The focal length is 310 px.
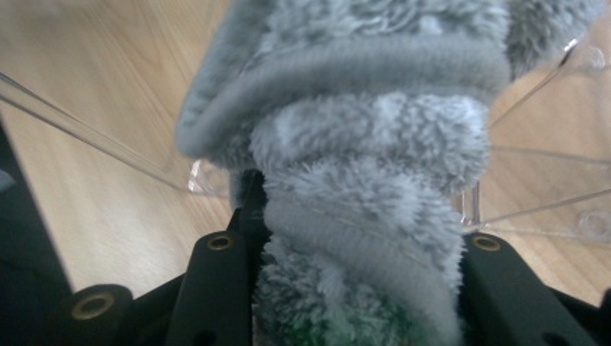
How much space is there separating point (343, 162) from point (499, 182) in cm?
14.4

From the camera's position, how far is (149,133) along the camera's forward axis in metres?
0.189

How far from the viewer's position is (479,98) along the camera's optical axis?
0.067 metres

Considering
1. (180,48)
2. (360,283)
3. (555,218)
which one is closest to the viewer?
(360,283)

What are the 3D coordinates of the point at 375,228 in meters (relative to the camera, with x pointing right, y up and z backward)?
(0.014, -0.011, -0.061)

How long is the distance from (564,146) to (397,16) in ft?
0.562

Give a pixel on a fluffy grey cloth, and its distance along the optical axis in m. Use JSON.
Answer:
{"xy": [360, 144], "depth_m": 0.065}

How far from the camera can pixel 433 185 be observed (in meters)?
0.066

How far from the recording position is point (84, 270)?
0.168 metres

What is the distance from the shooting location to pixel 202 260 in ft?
0.225

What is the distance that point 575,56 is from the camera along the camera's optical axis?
0.190 metres

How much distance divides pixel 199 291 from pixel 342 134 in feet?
0.136

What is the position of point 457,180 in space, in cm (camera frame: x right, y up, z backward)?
(3.2, -0.2, -6.6)

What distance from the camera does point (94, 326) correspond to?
0.053 m

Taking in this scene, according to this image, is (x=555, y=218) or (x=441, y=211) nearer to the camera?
(x=441, y=211)

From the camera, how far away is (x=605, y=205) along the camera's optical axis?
16.5 cm

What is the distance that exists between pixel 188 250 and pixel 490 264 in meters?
0.147

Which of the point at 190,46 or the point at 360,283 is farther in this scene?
the point at 190,46
